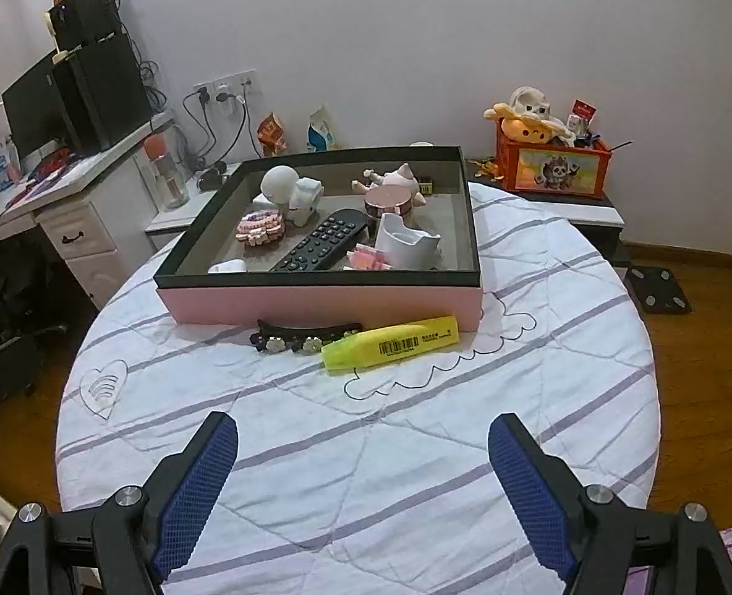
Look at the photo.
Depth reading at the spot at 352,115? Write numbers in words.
one hundred eighteen centimetres
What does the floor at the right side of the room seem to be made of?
The floor seems to be made of wood.
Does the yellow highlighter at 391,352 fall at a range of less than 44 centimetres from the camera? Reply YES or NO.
YES
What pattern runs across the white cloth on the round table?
The white cloth has greyish-purple stripes running diagonally across it.
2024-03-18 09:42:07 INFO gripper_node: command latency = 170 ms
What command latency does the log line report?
The log line reports a command latency of 170 ms.
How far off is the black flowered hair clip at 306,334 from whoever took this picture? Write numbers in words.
thirty-one centimetres
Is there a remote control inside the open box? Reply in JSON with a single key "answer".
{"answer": "yes"}
